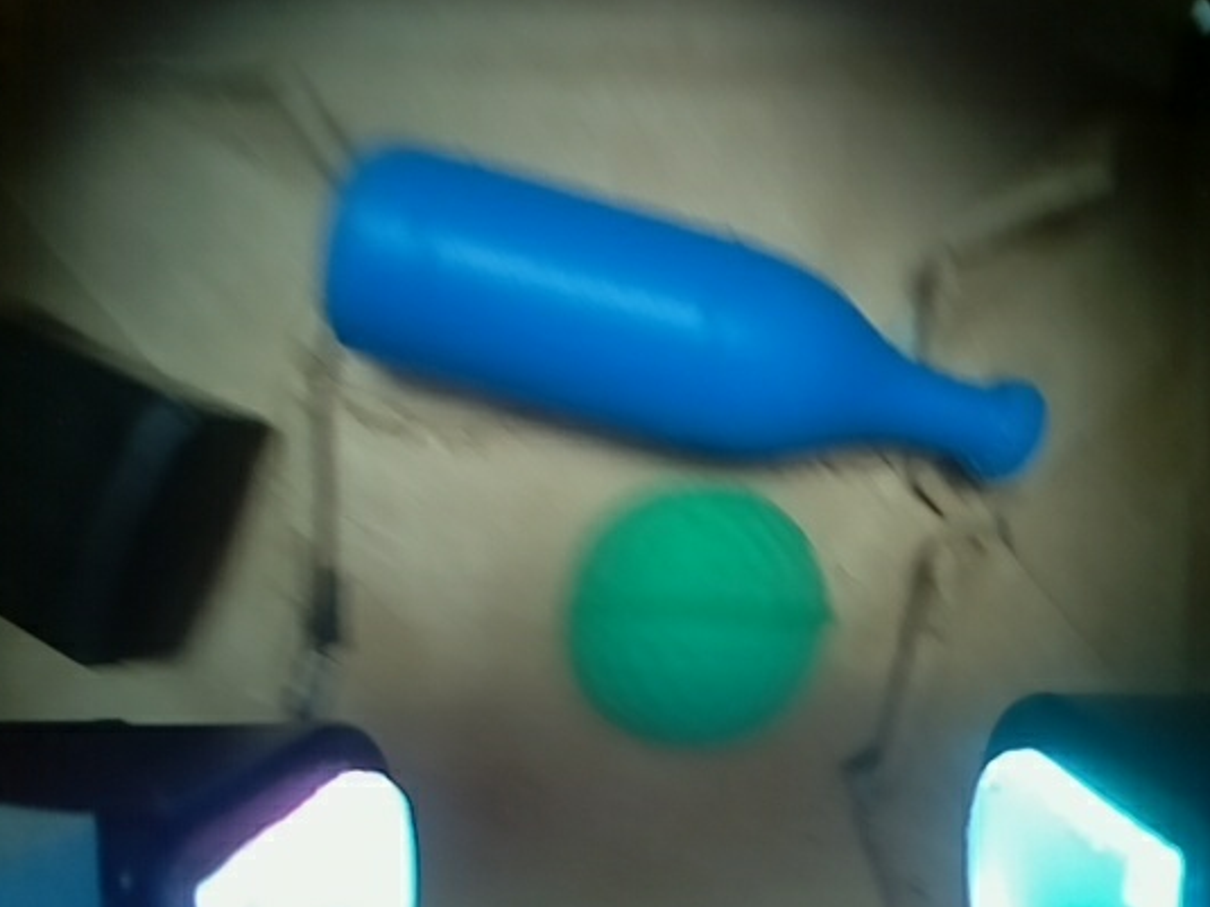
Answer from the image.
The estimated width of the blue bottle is 3.2 cm.
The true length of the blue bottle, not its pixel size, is 11.6 cm.
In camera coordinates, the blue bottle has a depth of 10.5 cm.
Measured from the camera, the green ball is 10.1 cm away.
